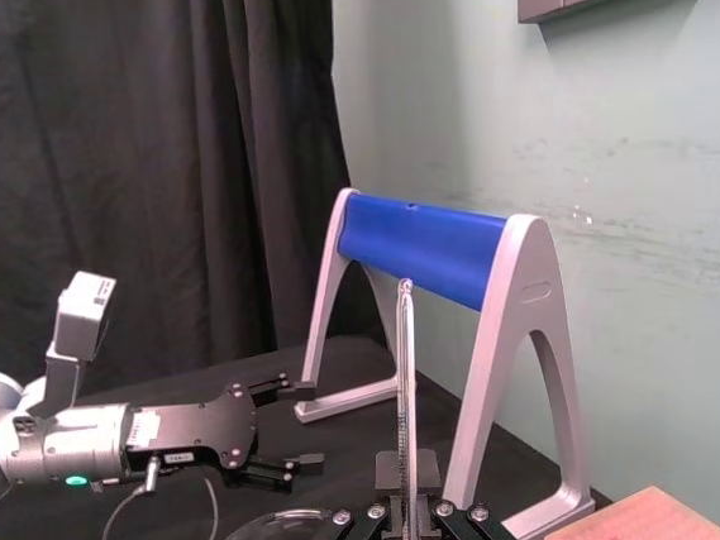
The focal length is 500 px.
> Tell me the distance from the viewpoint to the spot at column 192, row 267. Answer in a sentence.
It's about 1151 millimetres away.
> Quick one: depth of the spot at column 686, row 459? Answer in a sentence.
The depth is 640 millimetres.
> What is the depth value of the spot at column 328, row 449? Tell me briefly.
Roughly 549 millimetres.
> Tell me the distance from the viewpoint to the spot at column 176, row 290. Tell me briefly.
Depth: 1175 millimetres.
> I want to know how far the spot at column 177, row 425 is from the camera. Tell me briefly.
389 millimetres or so.
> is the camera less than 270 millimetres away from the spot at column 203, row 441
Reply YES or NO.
NO
